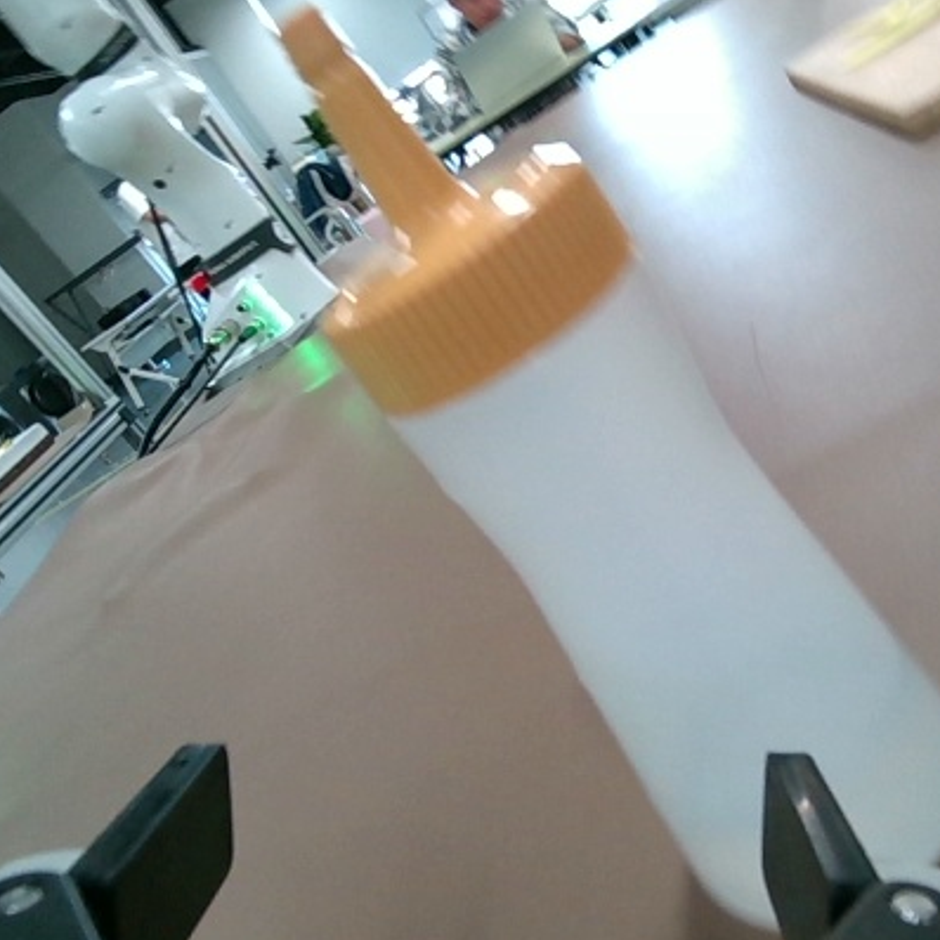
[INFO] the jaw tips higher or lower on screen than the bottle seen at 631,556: Lower
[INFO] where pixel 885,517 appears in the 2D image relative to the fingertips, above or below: Above
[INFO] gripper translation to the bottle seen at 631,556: Right 2.2 centimeters, up 4.2 centimeters and back 0.8 centimeters
